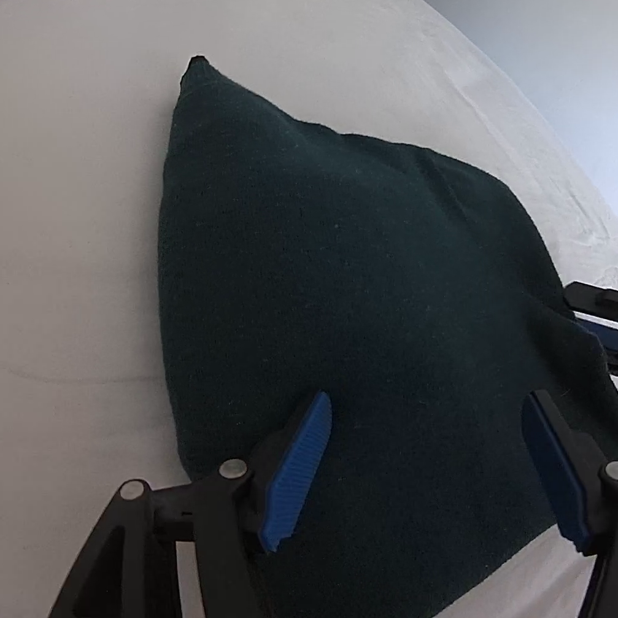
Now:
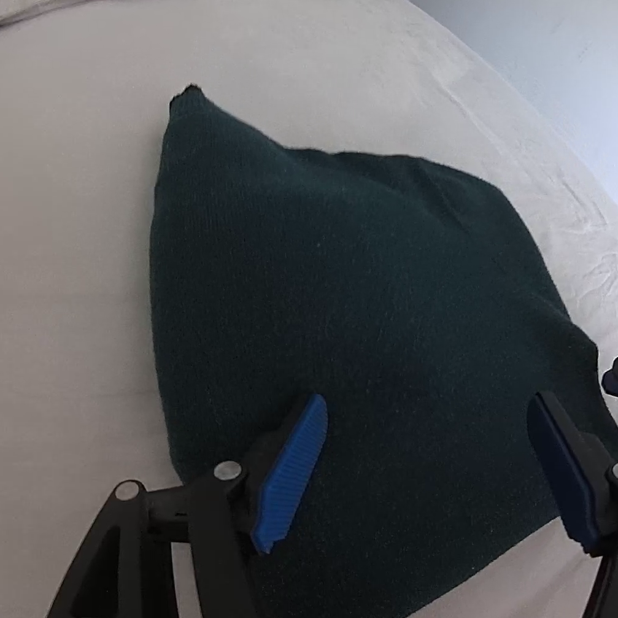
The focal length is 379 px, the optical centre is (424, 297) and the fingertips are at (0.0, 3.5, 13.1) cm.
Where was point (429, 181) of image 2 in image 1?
[436, 172]
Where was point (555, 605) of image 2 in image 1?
[557, 608]
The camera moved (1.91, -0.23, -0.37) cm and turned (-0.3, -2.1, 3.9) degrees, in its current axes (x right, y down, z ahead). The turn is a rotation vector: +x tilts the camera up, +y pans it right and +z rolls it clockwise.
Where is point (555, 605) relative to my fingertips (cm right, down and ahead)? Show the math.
Same point in image 1: (557, 608)
Lens distortion: too large to triangulate
Depth ≈ 15.0 cm
Right of the camera ≈ 7.3 cm
Down from the camera ≈ 17.2 cm
Offset = (right, down, depth) − fingertips = (7.3, 17.2, 15.0) − (0.0, 3.5, 13.1) = (7.3, 13.7, 1.9) cm
Would the fingertips close on that exact spot? no
